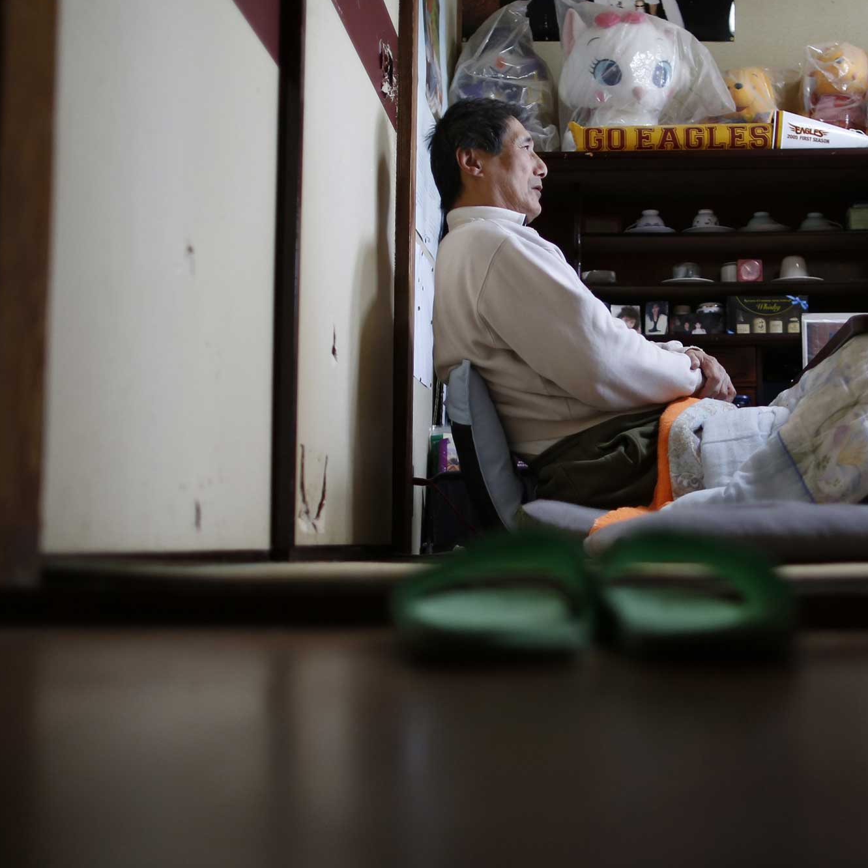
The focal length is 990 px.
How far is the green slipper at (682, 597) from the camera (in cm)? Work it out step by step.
Edge pixels: (599, 597), (792, 597)
True size across the view ≈ 9.7 cm
Apparent size = 792 − 599 = 193 px
Depth = focal length × true size ÷ apparent size = 990 × 9.7 ÷ 193 = 49.8 cm
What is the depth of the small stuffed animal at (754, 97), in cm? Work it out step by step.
Edge pixels: (752, 67), (752, 121)
True size across the view ≈ 18.7 cm
Apparent size = 121 − 67 = 54 px
Depth = focal length × true size ÷ apparent size = 990 × 18.7 ÷ 54 = 342.8 cm
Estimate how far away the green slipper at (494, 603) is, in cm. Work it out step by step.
Edge pixels: (392, 598), (595, 597)
True size across the view ≈ 10.6 cm
Apparent size = √((595 − 392)² + (598 − 597)²) = 203 px
Depth = focal length × true size ÷ apparent size = 990 × 10.6 ÷ 203 = 51.7 cm
